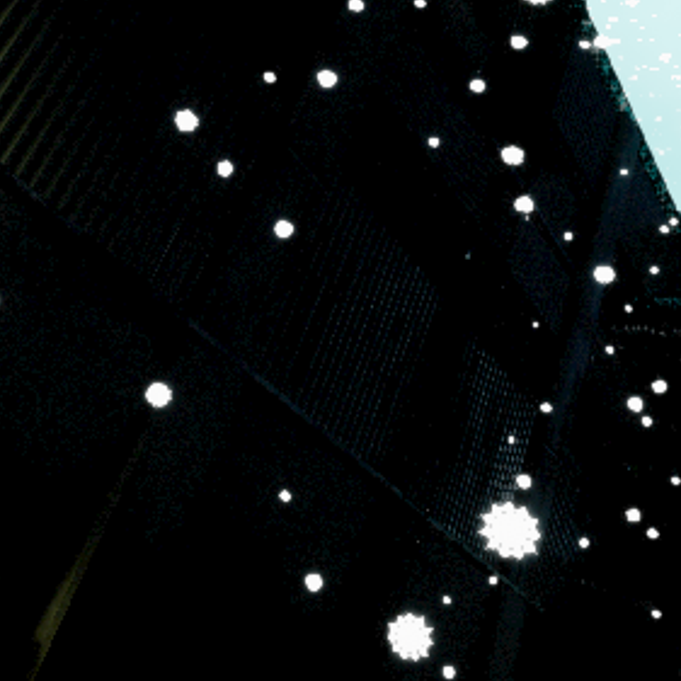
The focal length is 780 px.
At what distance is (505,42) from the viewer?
13130mm

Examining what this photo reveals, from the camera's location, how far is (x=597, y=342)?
16713 mm

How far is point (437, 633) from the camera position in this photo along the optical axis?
12229mm

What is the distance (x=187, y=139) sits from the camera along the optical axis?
25.4 feet

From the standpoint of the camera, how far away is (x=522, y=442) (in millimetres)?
14204

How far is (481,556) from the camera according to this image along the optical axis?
43.3 ft
